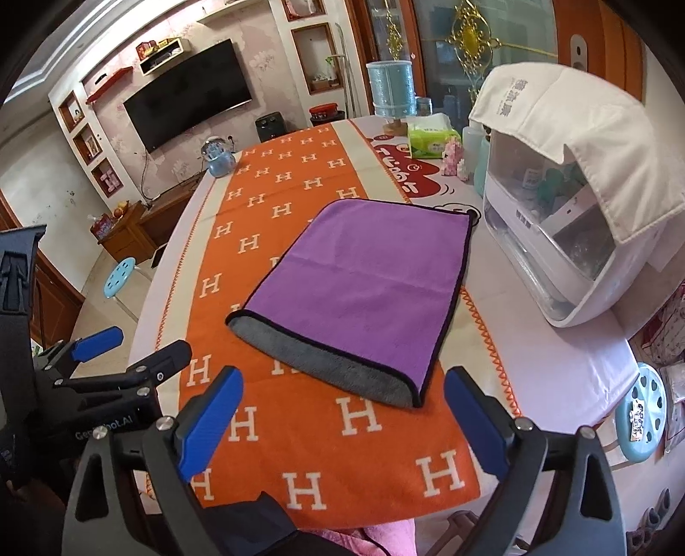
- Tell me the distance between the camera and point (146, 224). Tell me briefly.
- About 191.3 cm from the camera.
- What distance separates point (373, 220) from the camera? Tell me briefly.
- 45.8 cm or so.
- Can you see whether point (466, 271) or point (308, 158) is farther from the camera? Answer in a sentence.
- It's point (308, 158).
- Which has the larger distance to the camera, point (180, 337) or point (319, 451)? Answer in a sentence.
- Point (180, 337), it's more distant.
